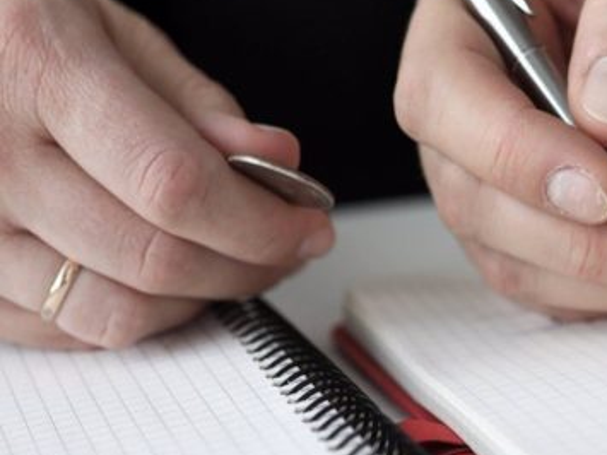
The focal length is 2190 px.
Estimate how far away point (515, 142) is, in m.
0.434
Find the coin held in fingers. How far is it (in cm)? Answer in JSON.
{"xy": [284, 182], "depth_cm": 45.3}
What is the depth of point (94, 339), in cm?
45.3
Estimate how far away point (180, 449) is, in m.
0.390
